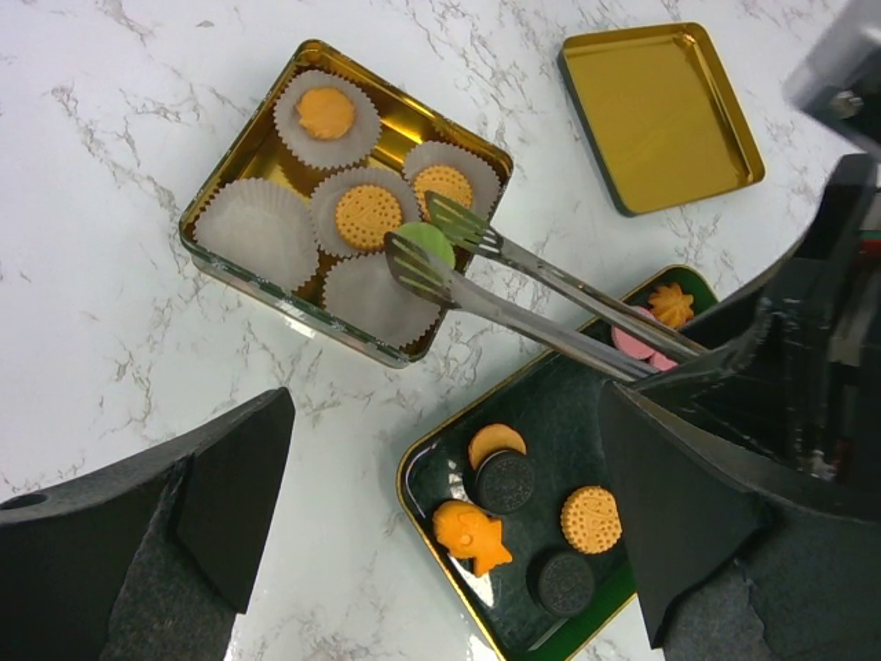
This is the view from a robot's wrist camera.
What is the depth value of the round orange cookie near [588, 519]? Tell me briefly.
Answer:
39.6 cm, roughly.
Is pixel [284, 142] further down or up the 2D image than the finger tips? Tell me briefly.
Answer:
Pixel [284, 142] is further up in the 2D image.
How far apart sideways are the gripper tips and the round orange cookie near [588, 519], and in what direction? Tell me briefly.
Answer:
Should be 10.4 cm to the right.
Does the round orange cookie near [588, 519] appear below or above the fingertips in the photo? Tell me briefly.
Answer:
In the photo, the round orange cookie near [588, 519] is below the fingertips.
